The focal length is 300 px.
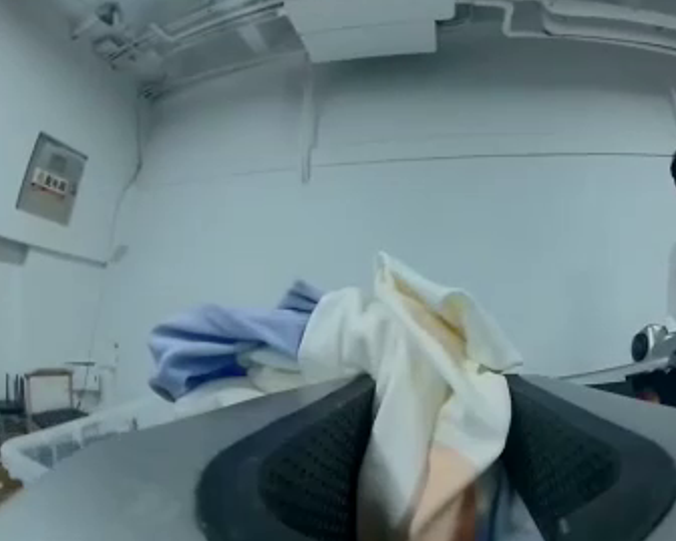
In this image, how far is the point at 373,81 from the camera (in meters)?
1.872

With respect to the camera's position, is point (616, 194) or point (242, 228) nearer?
point (616, 194)

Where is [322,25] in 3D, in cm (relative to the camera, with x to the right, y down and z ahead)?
(-18.1, -144.1, 152.0)

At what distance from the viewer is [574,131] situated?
53.16 inches

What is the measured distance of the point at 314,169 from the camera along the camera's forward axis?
1.927 meters

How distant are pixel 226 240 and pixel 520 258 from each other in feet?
6.034

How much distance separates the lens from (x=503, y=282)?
4.735ft

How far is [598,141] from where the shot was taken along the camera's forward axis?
1286 millimetres

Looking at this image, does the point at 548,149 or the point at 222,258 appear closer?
the point at 548,149

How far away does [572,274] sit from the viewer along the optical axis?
1.307 m

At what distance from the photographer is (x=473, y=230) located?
153.1cm

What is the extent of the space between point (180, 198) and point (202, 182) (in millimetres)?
228

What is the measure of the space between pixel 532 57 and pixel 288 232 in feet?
6.706

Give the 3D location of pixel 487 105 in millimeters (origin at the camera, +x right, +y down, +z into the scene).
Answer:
(898, -1047, 1570)

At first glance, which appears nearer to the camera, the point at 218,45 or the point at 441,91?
the point at 441,91

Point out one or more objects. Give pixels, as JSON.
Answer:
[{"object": "cream garment", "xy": [431, 361]}]

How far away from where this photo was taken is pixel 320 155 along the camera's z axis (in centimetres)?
192.7

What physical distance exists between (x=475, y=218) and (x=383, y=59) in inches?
53.68
